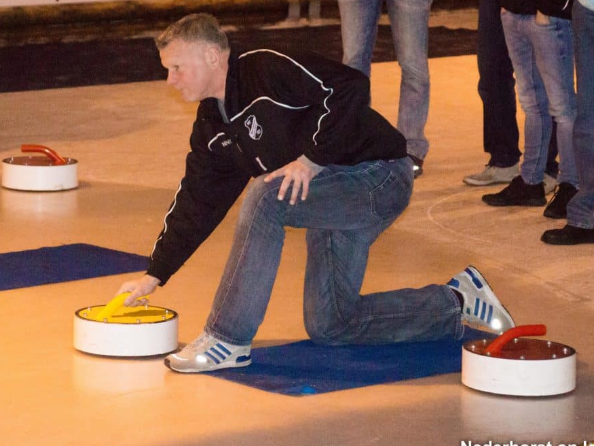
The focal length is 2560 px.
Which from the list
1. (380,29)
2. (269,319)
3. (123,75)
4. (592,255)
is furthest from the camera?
(380,29)

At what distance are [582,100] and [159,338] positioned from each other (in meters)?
3.06

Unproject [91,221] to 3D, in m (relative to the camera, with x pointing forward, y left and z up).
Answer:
(10.90, 0.88, 0.00)

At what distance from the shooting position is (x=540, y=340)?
283 inches

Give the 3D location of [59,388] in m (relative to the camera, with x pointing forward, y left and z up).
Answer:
(6.89, 0.64, -0.45)

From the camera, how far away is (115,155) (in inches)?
541

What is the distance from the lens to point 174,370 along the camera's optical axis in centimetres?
718

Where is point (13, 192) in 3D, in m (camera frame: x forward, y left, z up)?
(12.01, 1.33, 0.14)

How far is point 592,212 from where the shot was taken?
1010 cm

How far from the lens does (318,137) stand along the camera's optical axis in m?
6.94

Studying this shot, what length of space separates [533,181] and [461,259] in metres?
1.75

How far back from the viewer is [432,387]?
694cm

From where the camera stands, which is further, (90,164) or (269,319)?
(90,164)

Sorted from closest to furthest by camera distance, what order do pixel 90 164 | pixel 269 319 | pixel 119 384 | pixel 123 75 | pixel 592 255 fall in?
1. pixel 119 384
2. pixel 269 319
3. pixel 592 255
4. pixel 90 164
5. pixel 123 75

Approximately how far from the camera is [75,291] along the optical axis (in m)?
8.82

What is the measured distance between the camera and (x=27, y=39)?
22.9 metres

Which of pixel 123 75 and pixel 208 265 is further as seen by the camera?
pixel 123 75

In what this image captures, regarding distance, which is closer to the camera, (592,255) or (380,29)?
(592,255)

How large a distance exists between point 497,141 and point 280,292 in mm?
3529

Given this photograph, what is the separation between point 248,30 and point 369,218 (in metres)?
17.4

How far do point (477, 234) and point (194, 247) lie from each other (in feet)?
10.7

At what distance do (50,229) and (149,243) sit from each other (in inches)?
22.6

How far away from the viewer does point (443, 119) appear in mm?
15979
